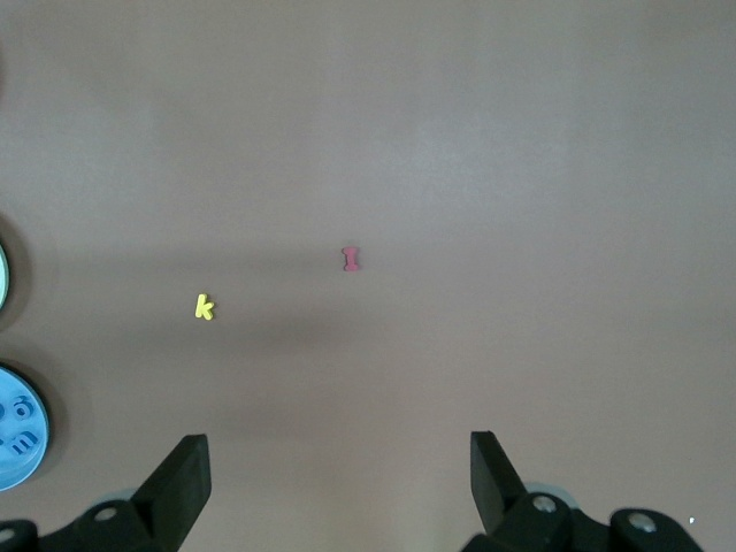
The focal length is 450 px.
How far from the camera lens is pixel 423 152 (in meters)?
0.581

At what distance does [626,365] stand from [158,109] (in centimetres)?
72.6

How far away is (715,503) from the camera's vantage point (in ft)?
2.153

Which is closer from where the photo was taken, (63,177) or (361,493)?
(63,177)

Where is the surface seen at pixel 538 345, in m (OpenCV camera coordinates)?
(0.235, 0.095, 0.620)

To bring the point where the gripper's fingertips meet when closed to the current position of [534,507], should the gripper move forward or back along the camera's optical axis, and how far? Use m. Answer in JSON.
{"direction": "back", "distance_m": 0.061}

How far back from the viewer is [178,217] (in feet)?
1.956

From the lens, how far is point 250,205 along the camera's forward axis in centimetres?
59.3

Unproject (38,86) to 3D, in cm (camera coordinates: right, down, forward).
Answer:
(-43.1, -24.8, 57.2)

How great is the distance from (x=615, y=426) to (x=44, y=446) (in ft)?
2.696

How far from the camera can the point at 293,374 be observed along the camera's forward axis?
62.9 cm

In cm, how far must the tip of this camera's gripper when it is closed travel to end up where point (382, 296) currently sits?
44.9

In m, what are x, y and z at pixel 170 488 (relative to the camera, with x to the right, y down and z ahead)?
(-0.054, 0.057, 0.120)

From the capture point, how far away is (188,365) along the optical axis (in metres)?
0.628

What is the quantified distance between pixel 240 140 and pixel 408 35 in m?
0.253

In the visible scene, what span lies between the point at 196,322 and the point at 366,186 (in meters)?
0.301

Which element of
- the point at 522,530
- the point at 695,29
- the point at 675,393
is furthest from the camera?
the point at 675,393

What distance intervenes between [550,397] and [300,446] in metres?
0.366

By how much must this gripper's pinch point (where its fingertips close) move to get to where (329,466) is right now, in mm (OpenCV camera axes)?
(-50, 217, 488)

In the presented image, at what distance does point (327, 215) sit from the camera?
594mm

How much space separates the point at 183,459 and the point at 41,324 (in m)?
0.641

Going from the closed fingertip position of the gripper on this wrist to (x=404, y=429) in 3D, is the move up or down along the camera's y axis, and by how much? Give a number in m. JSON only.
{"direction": "down", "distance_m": 0.159}

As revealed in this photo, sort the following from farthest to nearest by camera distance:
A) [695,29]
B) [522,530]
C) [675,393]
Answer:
[675,393] > [695,29] > [522,530]

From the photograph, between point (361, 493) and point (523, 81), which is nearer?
point (523, 81)

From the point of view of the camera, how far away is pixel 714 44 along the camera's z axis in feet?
1.829

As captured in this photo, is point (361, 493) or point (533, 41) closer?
point (533, 41)

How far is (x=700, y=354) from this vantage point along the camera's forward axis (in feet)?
2.037
